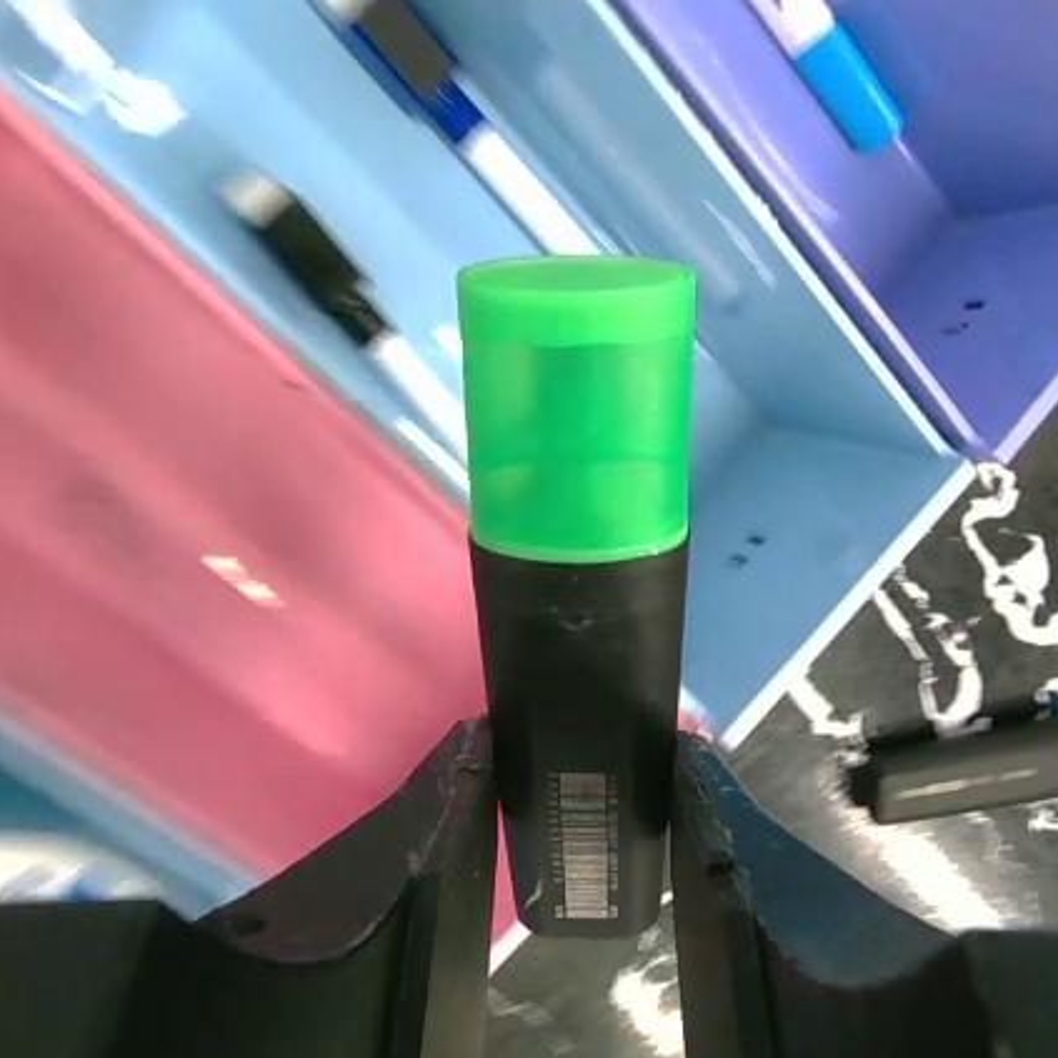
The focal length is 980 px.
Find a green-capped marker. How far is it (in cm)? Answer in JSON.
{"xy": [579, 343], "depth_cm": 9.6}
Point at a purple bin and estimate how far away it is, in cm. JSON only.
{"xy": [989, 243], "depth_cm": 23.5}
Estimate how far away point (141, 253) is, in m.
0.197
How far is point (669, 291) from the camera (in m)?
0.097
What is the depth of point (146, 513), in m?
0.215
